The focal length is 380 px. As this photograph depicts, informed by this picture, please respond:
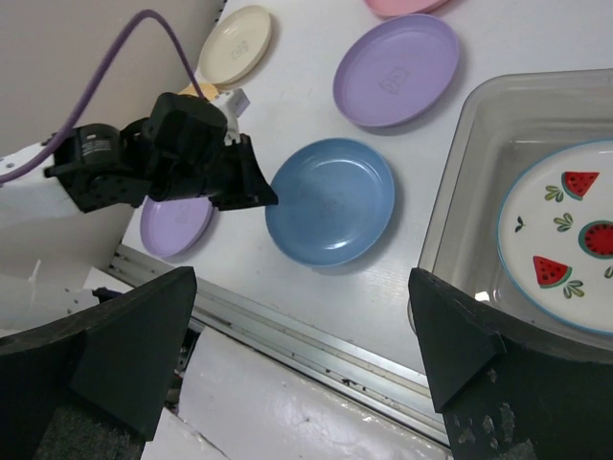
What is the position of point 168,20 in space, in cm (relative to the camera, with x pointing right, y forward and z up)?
(-34.8, 88.1, 48.9)

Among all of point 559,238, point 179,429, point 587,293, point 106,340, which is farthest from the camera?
point 179,429

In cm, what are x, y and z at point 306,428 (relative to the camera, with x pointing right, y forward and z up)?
(-1.2, 48.5, -26.2)

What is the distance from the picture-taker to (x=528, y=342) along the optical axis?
0.245ft

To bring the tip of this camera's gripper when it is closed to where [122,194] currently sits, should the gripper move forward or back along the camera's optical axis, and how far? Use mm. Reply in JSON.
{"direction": "forward", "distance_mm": 234}

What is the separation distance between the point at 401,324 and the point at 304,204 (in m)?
0.235

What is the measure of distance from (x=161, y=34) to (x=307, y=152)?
22.02 inches

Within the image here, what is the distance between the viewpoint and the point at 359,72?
63.0 centimetres

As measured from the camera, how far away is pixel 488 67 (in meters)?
0.515

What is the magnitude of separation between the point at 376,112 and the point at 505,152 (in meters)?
0.204

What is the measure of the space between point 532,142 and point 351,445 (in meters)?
0.428

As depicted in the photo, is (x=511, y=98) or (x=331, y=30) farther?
(x=331, y=30)

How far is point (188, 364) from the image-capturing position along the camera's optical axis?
62.1 cm

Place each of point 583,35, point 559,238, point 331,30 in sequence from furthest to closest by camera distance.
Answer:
point 331,30, point 583,35, point 559,238

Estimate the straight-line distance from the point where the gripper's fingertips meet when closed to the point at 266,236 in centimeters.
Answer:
48.1

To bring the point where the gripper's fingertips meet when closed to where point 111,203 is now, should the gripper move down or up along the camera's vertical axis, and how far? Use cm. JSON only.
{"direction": "up", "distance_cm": 4.4}

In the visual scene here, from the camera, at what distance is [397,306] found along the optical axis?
18.89 inches

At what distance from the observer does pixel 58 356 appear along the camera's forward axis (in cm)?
7.1

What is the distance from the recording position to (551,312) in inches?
14.88

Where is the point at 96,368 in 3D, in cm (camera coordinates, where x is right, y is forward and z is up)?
(-4.9, 8.3, -3.2)

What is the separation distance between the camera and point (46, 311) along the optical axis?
1.568 ft

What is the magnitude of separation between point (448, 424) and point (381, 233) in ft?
1.344

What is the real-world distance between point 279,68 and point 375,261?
45.2cm

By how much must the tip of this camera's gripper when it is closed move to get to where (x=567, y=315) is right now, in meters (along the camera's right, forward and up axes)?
(0.262, 0.228, -0.071)

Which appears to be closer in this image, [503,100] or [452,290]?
[452,290]

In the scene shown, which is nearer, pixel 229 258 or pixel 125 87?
pixel 229 258

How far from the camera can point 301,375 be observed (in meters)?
0.518
